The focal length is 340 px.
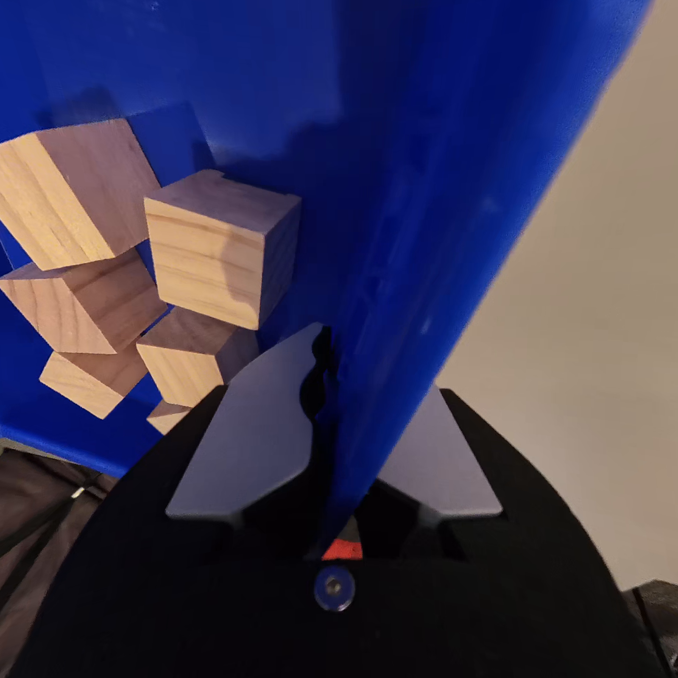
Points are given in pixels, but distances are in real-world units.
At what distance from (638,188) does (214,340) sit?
7.53 inches

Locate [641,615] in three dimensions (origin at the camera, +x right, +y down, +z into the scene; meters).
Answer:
(1.503, 1.375, 1.653)

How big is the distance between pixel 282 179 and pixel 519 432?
0.785 feet

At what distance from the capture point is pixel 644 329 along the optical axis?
7.25 inches

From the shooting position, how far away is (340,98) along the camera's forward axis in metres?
0.119

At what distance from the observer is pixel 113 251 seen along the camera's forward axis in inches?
4.79

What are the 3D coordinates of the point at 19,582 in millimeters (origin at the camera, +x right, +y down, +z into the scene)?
(-391, 298, 410)

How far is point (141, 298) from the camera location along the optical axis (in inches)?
6.49

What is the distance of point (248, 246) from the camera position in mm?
110

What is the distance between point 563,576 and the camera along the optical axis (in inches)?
2.12

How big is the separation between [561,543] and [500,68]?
0.073m

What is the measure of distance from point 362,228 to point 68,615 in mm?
133

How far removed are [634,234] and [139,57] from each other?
21.3 centimetres

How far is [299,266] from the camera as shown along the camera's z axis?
15.4cm

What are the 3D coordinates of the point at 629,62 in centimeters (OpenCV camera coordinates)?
(10.2, -9.7, 12.3)

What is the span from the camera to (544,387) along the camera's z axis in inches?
8.81

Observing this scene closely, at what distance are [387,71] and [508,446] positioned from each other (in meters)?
0.118

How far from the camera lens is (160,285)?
0.397 feet
